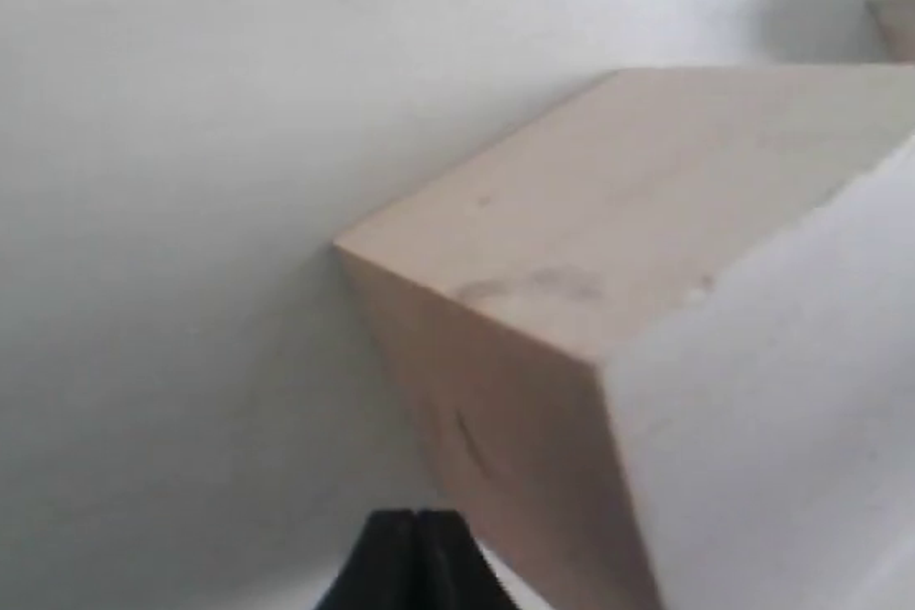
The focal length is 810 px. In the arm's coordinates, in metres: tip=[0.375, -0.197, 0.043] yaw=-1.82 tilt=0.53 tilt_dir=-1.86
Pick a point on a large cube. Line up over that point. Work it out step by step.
Large cube: pixel (656, 319)
Going straight down, the gripper lands at: (280, 420)
Gap right in the image ≈ 0.016 m
Gap up in the image ≈ 0.043 m
Image right, in the arm's axes = (cos(yaw), sin(yaw)) = (cos(-1.82), sin(-1.82)) = (-0.247, -0.969)
Image up, in the arm's axes = (-sin(yaw), cos(yaw)) = (0.969, -0.247)
Move = gap right * image right + gap up * image up = 0.016 * (-0.247, -0.969) + 0.043 * (0.969, -0.247) = (0.038, -0.026) m
New position = tip + move = (0.375, -0.197) + (0.038, -0.026) = (0.413, -0.223) m
Distance to move = sqrt(0.038^2 + (-0.026)^2) = 0.046 m
Already lined up (within 0.02 m)? 0.046 >= 0.02, so no
